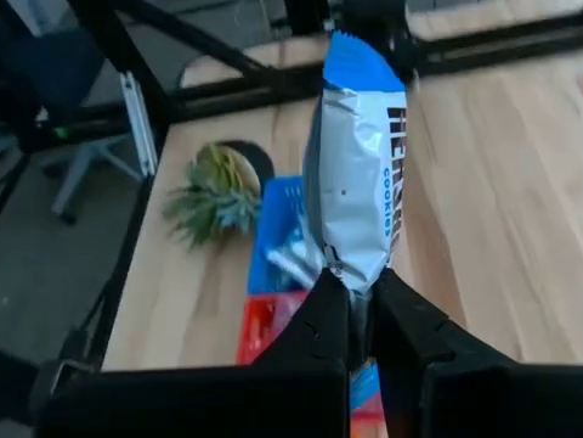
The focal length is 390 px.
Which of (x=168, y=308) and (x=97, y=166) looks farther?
(x=97, y=166)

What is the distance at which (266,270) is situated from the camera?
0.428 metres

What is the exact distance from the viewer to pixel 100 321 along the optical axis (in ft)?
1.637

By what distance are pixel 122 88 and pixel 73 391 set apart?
26.25 inches

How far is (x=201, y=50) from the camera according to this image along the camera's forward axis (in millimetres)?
586

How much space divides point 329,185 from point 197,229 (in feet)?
1.422

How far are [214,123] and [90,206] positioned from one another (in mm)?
1509

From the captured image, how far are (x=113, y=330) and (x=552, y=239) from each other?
51.4 centimetres

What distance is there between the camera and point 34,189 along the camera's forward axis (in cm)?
213.2

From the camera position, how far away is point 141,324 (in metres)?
0.484

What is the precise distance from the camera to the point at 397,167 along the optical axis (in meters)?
0.091

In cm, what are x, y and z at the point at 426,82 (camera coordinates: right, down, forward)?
(21.1, -21.3, 59.4)

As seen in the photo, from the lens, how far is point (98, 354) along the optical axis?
0.474 meters

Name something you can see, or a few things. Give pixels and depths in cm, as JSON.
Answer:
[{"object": "blue-and-silver crinkly candy packet", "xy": [355, 183], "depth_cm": 8.8}]

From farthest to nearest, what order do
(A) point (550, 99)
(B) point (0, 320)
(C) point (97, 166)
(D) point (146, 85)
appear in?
(C) point (97, 166) > (B) point (0, 320) > (D) point (146, 85) > (A) point (550, 99)

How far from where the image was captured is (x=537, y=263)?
39.1cm

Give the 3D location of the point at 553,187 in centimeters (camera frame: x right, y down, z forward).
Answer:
(30.9, -3.7, 43.4)

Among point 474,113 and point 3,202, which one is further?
point 3,202
